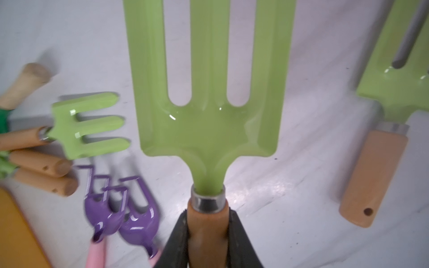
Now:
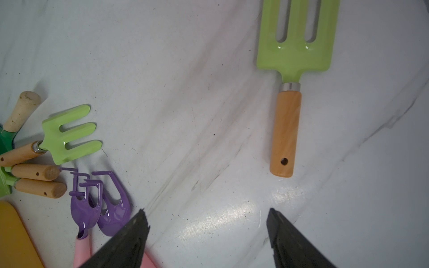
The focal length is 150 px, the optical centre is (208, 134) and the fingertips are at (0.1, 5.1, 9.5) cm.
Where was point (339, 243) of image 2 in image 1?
out of view
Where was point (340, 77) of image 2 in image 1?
out of view
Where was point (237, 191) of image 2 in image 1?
[288, 221]
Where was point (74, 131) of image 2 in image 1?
[95, 123]
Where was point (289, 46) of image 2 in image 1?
[406, 74]
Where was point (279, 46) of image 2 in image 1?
[388, 70]
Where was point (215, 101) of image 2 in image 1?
[285, 121]
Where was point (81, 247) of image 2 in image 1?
[96, 250]
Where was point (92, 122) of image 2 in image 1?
[119, 115]
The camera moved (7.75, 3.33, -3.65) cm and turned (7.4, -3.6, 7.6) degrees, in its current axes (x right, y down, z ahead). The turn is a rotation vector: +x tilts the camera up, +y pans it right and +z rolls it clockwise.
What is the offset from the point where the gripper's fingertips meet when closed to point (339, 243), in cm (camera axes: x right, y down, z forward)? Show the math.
Match in image 1: out of view, so can't triangulate
Depth: about 16.7 cm
Right of the camera: about 14.6 cm
Down from the camera: about 11.4 cm
From the fingertips = (right, down, depth) - fingertips = (14.6, 11.4, 16.7) - (0.1, 5.1, 9.5) = (14.5, 6.3, 7.2) cm
Between the fingers? no
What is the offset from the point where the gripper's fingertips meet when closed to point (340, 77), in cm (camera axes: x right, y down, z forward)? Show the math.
Match in image 1: out of view, so can't triangulate
Depth: about 15.2 cm
Right of the camera: about 13.4 cm
Down from the camera: about -5.3 cm
From the fingertips = (right, down, depth) - fingertips = (13.4, -5.3, 15.2) - (0.1, 5.1, 9.5) = (13.3, -10.4, 5.7) cm
Between the fingers? no
